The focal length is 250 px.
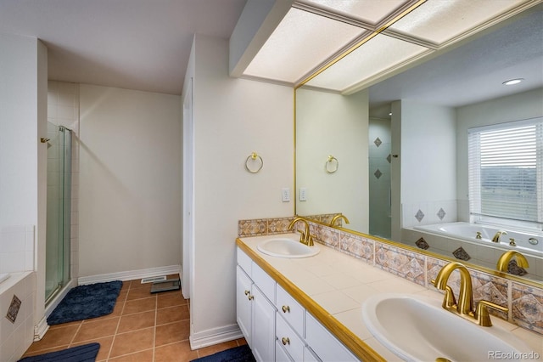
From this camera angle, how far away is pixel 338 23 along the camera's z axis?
4.42 ft

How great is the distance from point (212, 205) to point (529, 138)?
5.76ft

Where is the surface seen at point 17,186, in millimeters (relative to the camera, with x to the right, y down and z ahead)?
(-2023, 44, 1968)

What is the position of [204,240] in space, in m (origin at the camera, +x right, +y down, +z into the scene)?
(-0.52, 0.46, 1.92)

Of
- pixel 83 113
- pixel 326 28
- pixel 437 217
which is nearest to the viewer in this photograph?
pixel 437 217

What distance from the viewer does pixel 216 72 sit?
6.35 ft

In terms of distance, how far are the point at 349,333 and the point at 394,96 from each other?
3.84ft

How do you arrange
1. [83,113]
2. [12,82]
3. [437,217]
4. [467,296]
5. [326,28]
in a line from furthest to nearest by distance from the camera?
[83,113] → [12,82] → [326,28] → [437,217] → [467,296]

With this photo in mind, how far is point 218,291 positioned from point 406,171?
1625 mm

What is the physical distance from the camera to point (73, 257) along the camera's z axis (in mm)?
2969

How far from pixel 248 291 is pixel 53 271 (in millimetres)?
2254

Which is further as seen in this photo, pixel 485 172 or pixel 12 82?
pixel 12 82

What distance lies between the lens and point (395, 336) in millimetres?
880

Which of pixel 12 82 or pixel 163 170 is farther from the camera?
pixel 163 170

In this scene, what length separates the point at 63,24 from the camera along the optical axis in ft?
6.00

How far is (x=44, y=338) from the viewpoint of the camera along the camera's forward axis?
2.04 metres

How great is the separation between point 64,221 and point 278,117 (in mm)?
2727

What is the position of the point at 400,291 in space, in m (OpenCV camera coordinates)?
(0.55, 0.47, 1.05)

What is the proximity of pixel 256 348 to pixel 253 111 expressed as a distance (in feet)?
5.60

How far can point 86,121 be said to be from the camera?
3000 mm

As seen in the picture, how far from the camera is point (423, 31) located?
47.2 inches

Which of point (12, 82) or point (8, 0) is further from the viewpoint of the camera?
point (12, 82)

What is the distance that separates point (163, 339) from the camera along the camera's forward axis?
6.64 feet
